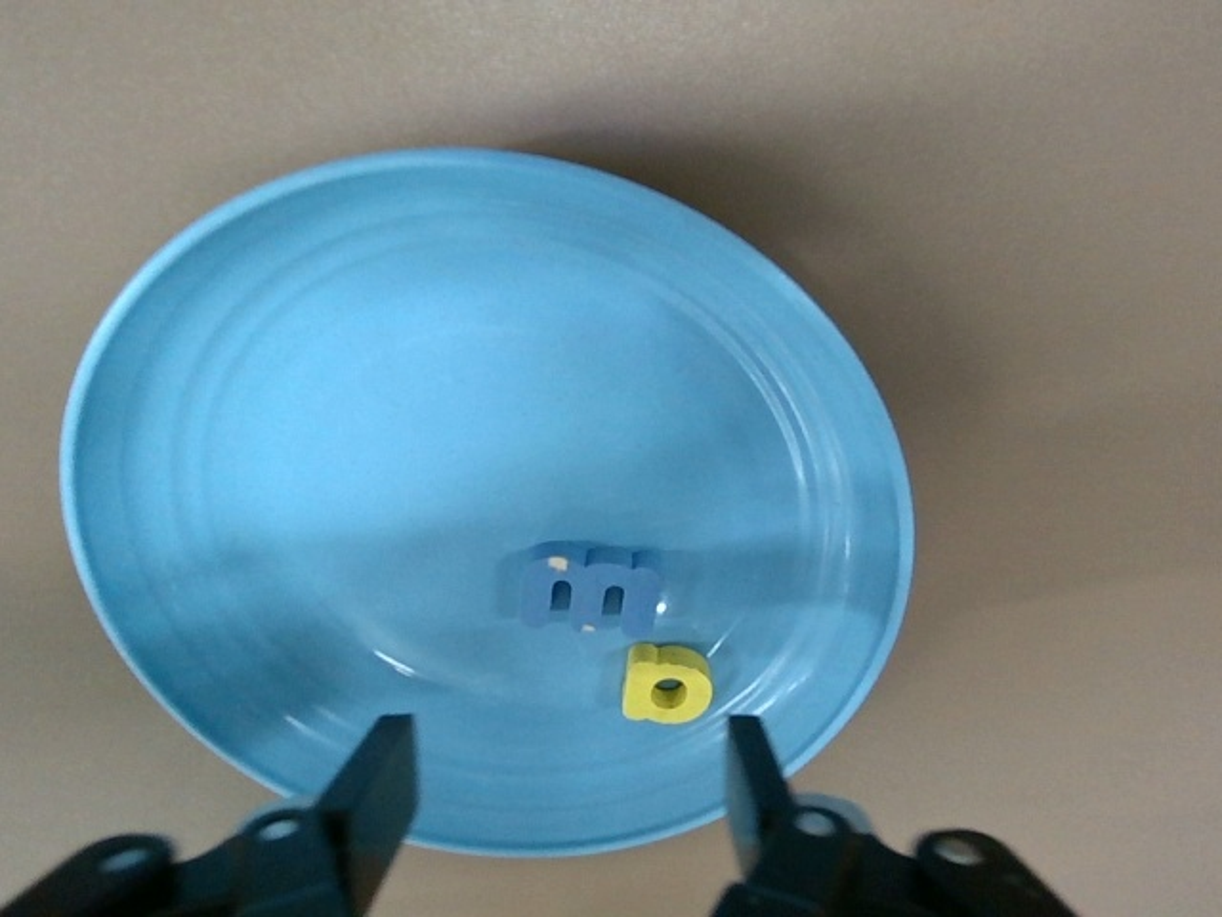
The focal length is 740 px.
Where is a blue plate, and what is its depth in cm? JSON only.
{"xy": [384, 383], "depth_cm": 17.4}
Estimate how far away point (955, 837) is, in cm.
10.5
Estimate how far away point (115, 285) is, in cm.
17.0
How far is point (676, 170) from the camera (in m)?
0.16
